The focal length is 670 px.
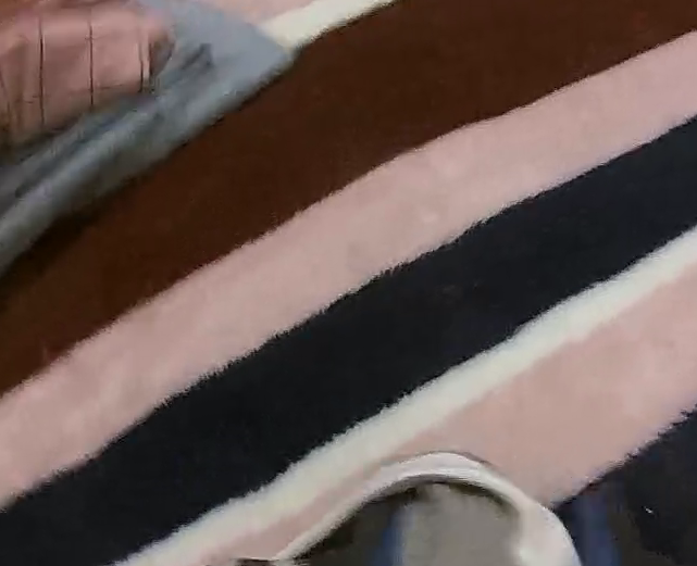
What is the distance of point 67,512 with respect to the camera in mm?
159

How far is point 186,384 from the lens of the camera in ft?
0.56

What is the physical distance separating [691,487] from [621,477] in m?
0.02

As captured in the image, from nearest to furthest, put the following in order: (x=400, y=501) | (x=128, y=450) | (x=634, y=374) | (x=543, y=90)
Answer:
1. (x=400, y=501)
2. (x=634, y=374)
3. (x=128, y=450)
4. (x=543, y=90)

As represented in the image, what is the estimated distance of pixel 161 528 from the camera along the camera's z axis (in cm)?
15.0

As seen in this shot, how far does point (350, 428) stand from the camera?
0.15 meters

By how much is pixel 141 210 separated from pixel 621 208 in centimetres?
14.4

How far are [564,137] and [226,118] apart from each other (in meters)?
0.11

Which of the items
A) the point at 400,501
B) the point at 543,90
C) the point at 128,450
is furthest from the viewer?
the point at 543,90

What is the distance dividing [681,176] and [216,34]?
166 millimetres

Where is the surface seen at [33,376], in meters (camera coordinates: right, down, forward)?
(-0.096, 0.026, 0.185)

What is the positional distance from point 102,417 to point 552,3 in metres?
0.20

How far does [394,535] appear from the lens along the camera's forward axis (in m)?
0.10

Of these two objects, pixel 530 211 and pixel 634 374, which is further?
pixel 530 211

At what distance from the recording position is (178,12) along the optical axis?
0.24m

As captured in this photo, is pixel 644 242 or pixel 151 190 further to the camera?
pixel 151 190

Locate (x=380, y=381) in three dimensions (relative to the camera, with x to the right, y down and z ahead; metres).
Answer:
(0.007, 0.023, 0.156)

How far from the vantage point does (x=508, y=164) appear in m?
0.18

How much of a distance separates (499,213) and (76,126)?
0.443 feet

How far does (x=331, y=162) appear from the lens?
7.77 inches

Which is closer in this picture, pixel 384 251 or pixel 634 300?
pixel 634 300

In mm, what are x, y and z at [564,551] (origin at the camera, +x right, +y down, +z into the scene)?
(31, 40, 90)

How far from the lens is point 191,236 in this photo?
0.641 feet
